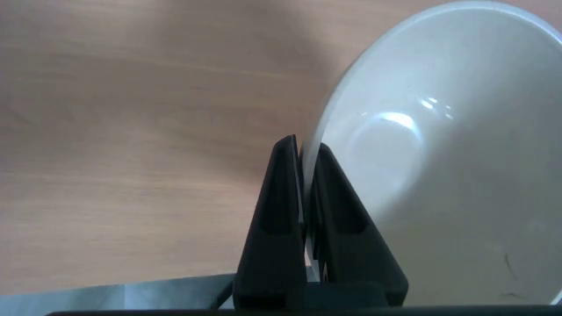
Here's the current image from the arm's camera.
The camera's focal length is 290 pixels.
- Check whether the point at (512, 292) lies at a greater depth than the point at (437, 123).
- No.
- What is the true 3D distance from the big bowl seen at (440, 167) to the point at (202, 112)? Answer in meters. Roughly is fine. Answer in a sentence.
- I get 0.16 meters.
- Would you say the big bowl seen at (440, 167) lies more than 0.11 meters from where the camera is?
- Yes.
- What's the 3D distance the point at (399, 199) to the point at (221, 46)? Answer in meters. Roughly is fine. Tell me briefly.
- Looks like 0.16 meters.
- Compute the depth of the point at (399, 199) in camera coordinates. Answer in meters. Roughly is fine. Answer in a sentence.
- I'd estimate 0.18 meters.
- Tell me how far into the scene the point at (33, 86) sits, measured from the camera. Answer in meters. Roughly is fine. Tell me briefly.
- Estimated at 0.17 meters.
